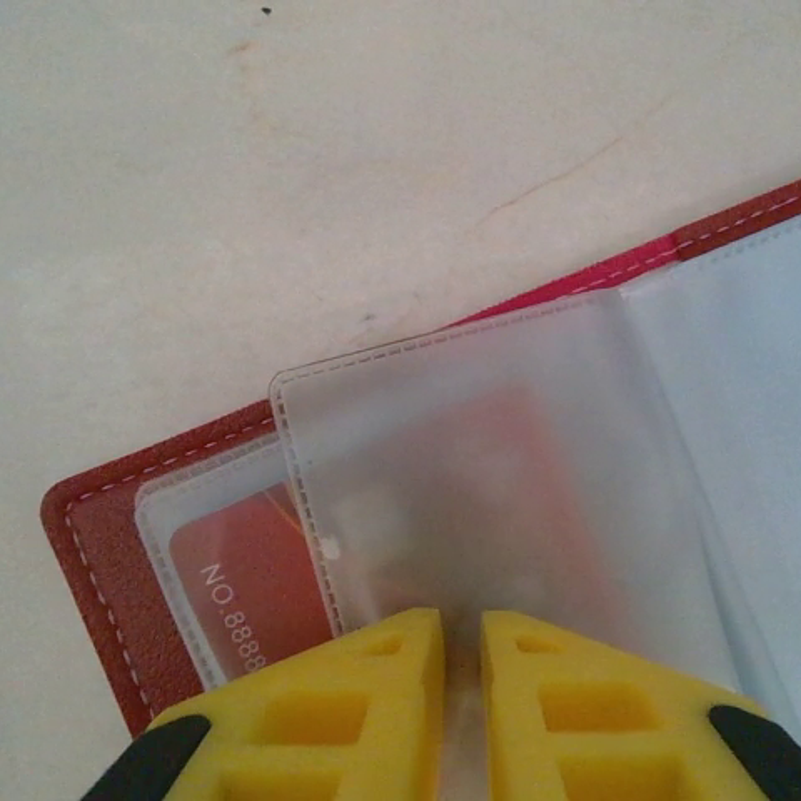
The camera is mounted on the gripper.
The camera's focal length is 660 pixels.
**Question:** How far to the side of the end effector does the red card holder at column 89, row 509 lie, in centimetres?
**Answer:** Should be 5.5 cm left.

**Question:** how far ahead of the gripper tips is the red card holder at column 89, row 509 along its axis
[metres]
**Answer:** About 0.010 m, forward only.

